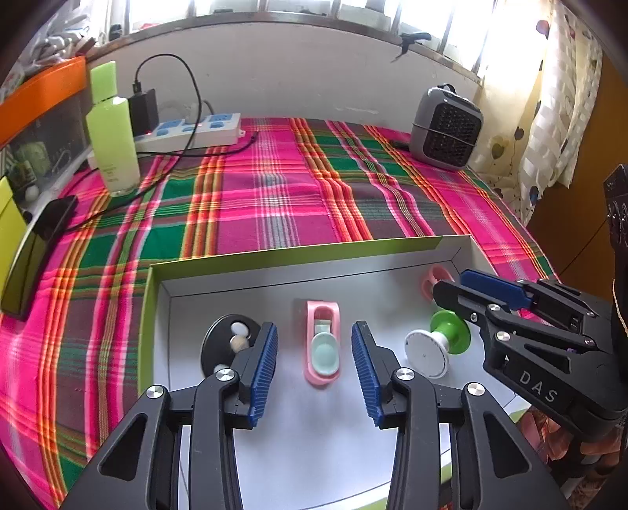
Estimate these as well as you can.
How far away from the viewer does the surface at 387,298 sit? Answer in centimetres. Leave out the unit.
16.7
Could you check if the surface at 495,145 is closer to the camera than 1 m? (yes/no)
yes
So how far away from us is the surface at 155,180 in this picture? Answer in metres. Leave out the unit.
0.221
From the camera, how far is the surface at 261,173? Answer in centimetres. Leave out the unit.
24.3
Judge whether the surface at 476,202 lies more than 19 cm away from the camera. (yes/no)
yes
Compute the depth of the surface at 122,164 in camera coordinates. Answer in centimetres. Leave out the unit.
17.8
